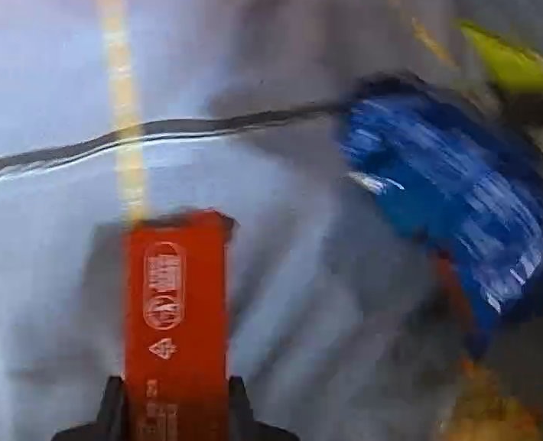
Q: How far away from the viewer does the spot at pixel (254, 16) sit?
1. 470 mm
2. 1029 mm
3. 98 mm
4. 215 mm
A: 4.
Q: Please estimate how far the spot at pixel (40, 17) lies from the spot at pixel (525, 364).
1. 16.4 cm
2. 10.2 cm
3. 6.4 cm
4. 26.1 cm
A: 4.
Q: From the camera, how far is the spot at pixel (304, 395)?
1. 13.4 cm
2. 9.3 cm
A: 1.
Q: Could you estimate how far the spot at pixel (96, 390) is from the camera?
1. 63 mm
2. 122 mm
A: 2.
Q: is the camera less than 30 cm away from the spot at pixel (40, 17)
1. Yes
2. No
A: 1.
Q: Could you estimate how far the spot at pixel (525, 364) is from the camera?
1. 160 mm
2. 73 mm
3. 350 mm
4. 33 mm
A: 1.
